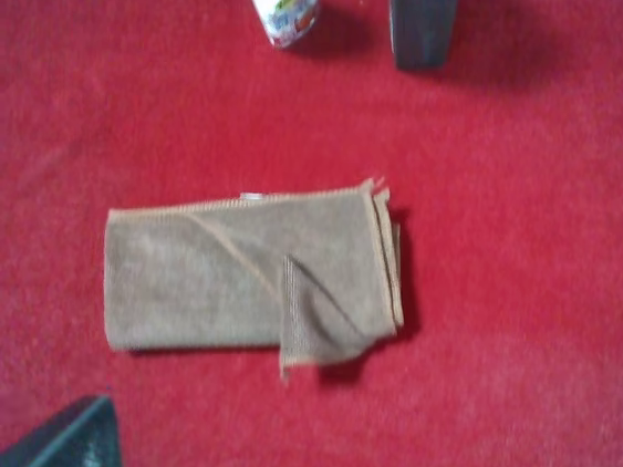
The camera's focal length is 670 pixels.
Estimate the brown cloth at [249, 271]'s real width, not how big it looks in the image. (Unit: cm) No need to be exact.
9 cm
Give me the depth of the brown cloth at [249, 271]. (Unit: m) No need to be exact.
0.40 m
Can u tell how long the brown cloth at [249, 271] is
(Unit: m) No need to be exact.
0.18 m
